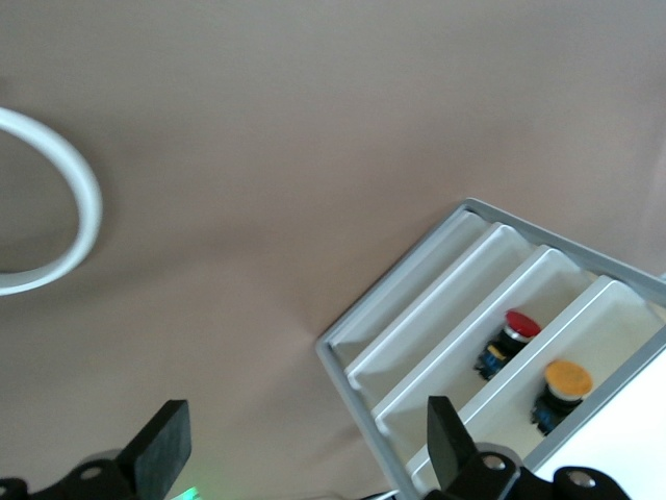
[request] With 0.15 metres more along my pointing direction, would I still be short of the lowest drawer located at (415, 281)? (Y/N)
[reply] Y
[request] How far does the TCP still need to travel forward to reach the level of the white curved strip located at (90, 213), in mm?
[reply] That'd be 205 millimetres.
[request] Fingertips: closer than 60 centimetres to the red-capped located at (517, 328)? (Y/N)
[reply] Y
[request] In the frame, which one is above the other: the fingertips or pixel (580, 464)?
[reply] The fingertips appear above pixel (580, 464) in the frame.
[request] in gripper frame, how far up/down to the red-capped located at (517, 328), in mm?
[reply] Move the gripper 34 millimetres down.
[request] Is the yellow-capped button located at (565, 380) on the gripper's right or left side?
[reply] The yellow-capped button located at (565, 380)? right.
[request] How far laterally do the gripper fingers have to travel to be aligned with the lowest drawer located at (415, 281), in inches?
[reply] Approximately 4.4 inches right.
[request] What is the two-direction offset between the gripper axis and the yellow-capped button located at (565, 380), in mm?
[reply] You'd move 211 millimetres right and 64 millimetres down.
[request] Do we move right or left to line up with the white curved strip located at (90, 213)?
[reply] I'm going with left.
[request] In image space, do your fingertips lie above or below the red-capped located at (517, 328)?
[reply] The fingertips appear below the red-capped located at (517, 328) in the frame.
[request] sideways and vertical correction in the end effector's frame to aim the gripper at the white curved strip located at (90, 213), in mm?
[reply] You'd move 213 millimetres left and 82 millimetres up.
